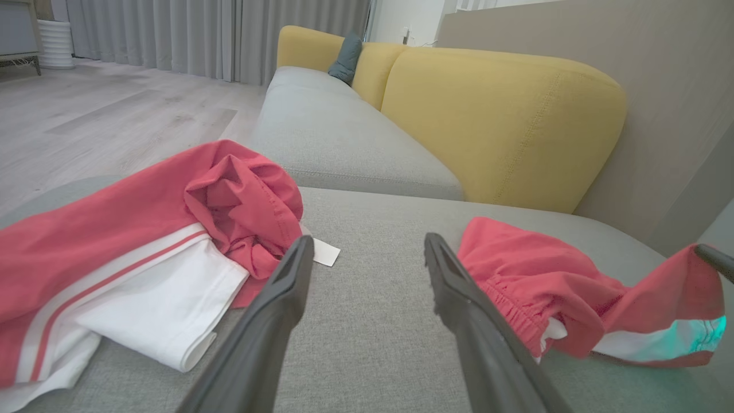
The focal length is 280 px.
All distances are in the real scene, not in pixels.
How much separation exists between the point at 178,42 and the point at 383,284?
3862 millimetres

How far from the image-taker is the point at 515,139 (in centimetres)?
66.1

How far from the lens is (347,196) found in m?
0.45

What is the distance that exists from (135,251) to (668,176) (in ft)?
3.18

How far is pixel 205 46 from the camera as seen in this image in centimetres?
297.3

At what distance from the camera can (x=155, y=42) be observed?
2.86 metres

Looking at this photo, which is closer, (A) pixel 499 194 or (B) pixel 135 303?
(B) pixel 135 303

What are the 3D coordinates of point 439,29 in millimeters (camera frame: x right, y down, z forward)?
(437, -1150, 1668)

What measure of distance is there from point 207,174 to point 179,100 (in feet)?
7.84

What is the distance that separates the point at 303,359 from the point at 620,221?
0.87 meters

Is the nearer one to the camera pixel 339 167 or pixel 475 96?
pixel 339 167

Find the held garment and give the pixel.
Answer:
(515,276)

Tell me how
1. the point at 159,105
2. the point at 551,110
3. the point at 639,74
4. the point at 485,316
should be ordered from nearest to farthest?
the point at 485,316, the point at 551,110, the point at 639,74, the point at 159,105

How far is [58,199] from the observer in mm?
314

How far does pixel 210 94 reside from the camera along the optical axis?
243.8cm

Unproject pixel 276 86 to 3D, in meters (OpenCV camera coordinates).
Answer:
(-0.474, -0.697, 1.455)

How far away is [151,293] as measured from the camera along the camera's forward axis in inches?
7.82

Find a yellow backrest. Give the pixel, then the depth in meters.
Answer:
(499, 114), 0.705 meters

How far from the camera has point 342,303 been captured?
9.78 inches
